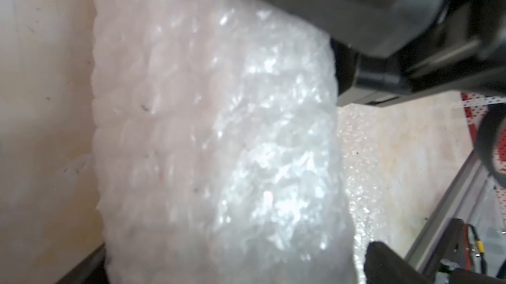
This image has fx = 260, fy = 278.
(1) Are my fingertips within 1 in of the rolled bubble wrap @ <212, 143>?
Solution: no
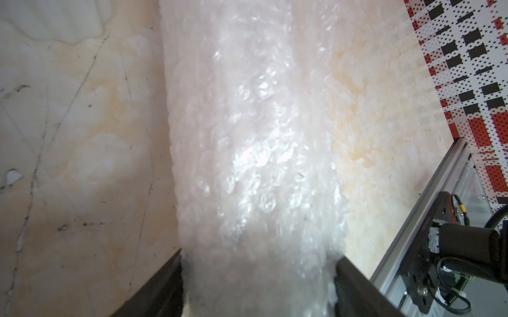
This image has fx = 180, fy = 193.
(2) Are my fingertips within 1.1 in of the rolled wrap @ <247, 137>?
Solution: no
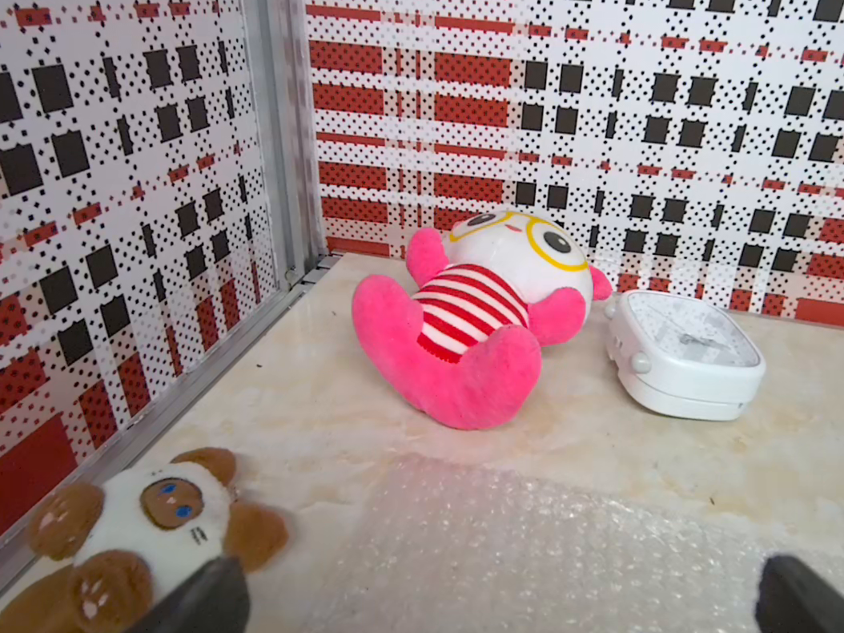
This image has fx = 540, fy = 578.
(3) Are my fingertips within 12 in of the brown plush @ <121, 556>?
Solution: yes
